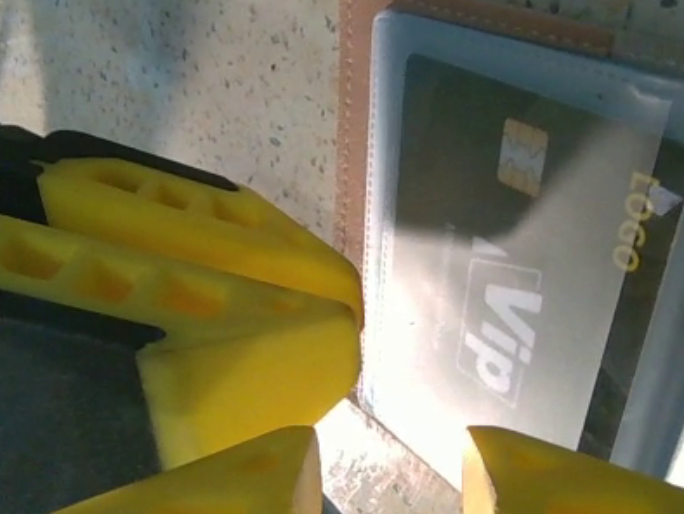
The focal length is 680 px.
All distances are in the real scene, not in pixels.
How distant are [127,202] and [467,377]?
7.2cm

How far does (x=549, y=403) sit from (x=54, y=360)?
0.257ft

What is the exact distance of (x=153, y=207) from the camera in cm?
12.7

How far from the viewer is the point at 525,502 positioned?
0.07 metres

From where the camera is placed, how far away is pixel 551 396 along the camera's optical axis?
0.12m

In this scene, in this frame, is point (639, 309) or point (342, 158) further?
point (342, 158)

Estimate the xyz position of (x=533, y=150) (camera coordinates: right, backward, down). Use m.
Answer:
(0.030, -0.103, -0.017)

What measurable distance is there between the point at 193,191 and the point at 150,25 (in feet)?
0.33

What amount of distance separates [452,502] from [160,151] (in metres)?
0.15

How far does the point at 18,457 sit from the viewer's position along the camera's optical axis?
0.10m

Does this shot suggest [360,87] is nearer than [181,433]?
No

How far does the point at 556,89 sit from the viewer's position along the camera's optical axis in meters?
0.10

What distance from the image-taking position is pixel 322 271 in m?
0.13

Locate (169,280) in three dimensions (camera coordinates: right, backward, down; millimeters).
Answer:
(-27, -108, 3)

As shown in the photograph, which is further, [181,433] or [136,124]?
[136,124]

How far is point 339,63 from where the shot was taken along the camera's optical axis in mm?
148

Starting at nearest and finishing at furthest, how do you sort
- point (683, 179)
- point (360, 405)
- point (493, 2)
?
point (683, 179)
point (493, 2)
point (360, 405)

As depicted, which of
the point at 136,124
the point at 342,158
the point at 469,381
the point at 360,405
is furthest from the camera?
the point at 136,124

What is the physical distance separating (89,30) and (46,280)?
175 millimetres

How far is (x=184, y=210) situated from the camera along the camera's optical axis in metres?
0.13

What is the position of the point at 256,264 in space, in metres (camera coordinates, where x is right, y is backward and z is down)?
(-0.016, -0.127, 0.001)

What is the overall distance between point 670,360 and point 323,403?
0.05 metres

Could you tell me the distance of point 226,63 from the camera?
0.18 meters
